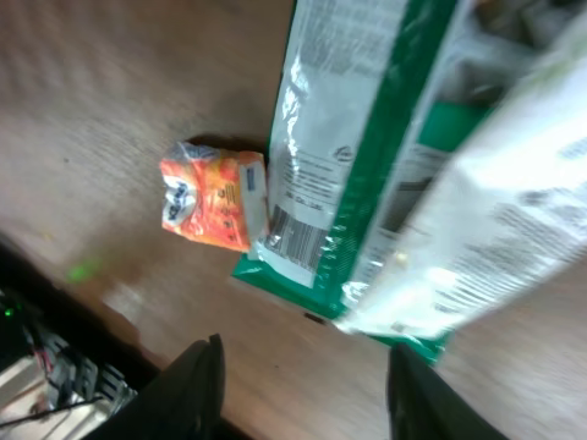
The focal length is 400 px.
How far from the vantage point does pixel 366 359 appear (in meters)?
0.265

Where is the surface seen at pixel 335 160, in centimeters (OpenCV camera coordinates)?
(2.1, -3.0, 19.9)

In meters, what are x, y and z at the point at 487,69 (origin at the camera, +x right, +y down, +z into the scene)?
(0.079, -0.061, 0.160)

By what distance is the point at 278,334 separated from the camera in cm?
28.9

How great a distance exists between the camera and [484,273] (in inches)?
6.65

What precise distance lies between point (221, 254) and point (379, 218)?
0.408ft

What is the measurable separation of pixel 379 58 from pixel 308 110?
0.134 feet

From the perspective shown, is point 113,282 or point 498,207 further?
point 113,282

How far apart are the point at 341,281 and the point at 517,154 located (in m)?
0.118

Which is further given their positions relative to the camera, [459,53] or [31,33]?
[31,33]

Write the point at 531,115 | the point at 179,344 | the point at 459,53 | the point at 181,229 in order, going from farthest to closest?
the point at 179,344 → the point at 181,229 → the point at 459,53 → the point at 531,115

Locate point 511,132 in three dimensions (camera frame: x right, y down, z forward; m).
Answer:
(0.081, -0.032, 0.146)

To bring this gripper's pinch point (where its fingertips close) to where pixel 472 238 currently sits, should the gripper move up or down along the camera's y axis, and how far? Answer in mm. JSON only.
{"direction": "up", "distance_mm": 27}

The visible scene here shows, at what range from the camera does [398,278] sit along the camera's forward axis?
177mm

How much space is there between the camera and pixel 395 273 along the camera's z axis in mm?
177

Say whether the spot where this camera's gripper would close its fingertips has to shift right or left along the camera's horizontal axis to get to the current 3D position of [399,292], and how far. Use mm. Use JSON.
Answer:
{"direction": "right", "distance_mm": 48}

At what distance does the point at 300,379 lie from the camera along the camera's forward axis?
298 mm

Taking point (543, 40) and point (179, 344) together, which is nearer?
point (543, 40)

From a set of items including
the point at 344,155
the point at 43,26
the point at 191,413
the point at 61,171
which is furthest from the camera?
the point at 61,171

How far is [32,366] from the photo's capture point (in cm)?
39.0

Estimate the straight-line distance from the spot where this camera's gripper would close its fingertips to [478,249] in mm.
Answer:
107

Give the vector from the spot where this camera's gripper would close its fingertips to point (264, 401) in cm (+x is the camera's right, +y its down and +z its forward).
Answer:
(-2.4, 11.5, 23.1)

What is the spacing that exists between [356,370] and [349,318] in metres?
0.093

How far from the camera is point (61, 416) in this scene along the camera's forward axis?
38.3cm

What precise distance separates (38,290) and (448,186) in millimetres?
405

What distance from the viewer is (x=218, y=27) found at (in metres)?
0.214
